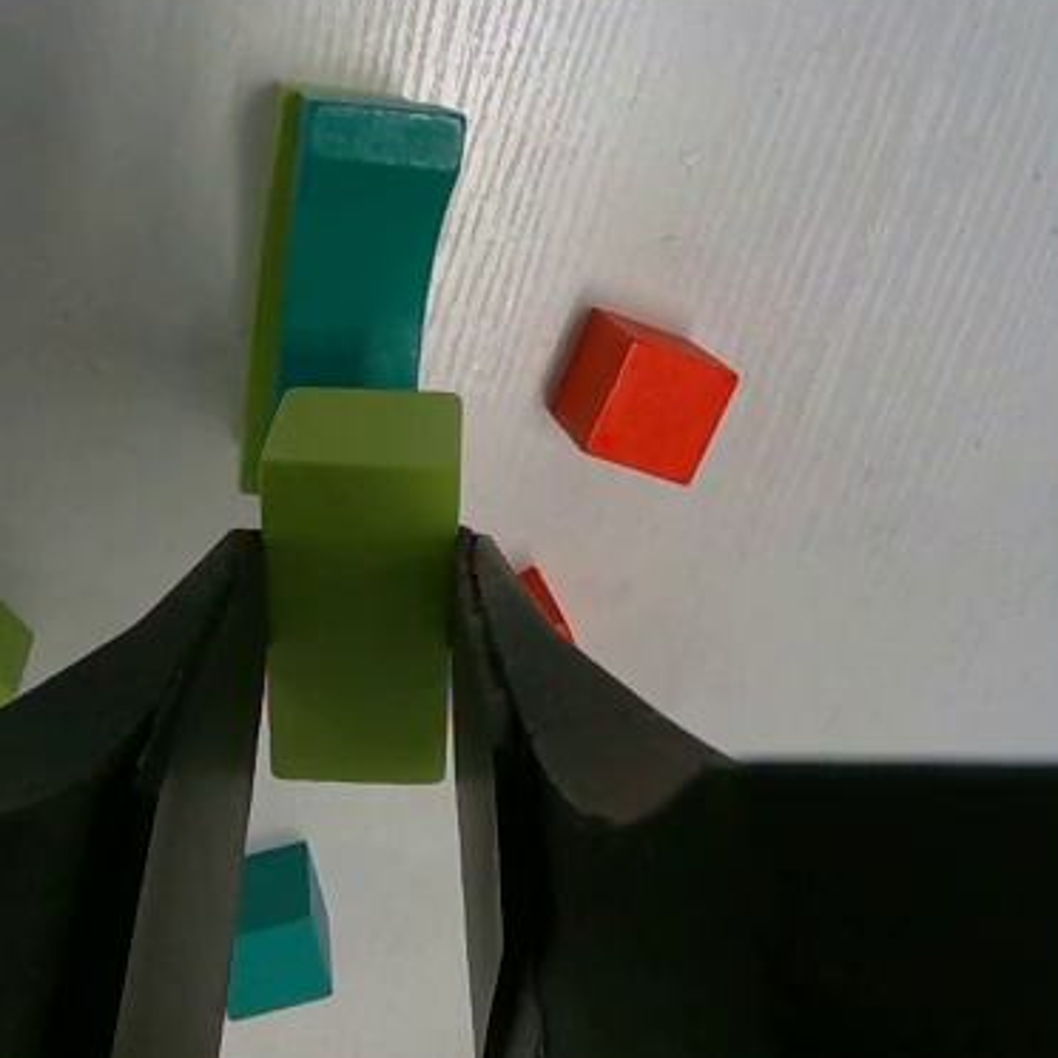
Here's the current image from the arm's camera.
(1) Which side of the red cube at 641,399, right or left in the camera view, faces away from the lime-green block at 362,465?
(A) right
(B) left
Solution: A
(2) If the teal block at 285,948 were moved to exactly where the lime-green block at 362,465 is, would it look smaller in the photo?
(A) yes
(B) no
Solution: B
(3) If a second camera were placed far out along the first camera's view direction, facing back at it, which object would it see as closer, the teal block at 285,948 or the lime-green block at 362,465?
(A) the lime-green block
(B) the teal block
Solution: B
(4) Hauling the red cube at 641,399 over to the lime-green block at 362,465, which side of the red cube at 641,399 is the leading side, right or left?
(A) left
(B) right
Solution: A
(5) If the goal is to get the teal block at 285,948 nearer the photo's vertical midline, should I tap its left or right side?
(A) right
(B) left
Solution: B
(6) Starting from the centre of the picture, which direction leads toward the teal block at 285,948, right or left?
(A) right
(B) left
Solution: B
